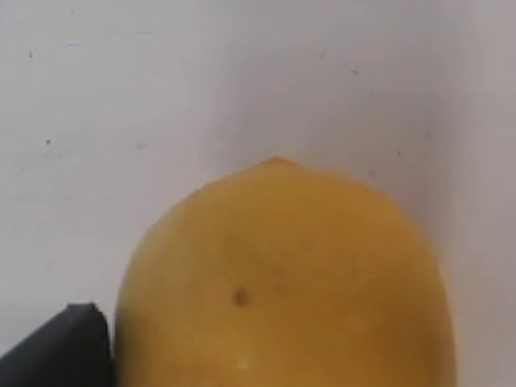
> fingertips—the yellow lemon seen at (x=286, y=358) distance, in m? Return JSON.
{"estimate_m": 0.024}
